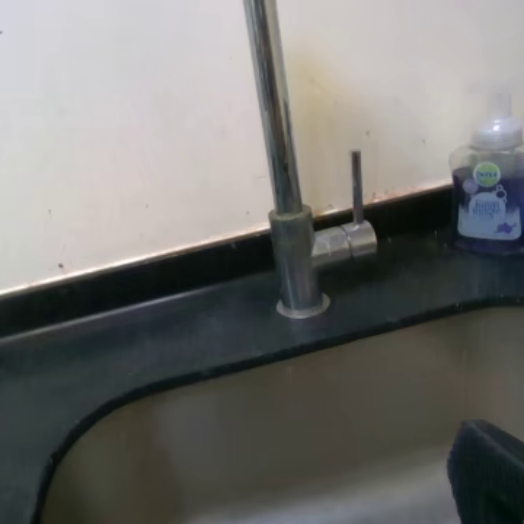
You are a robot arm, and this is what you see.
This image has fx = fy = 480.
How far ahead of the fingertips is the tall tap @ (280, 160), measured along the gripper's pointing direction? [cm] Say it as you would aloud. twenty-nine centimetres
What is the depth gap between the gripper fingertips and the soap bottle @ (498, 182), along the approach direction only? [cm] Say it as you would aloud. thirty-three centimetres
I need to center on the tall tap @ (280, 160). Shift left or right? right
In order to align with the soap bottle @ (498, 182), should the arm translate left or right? right
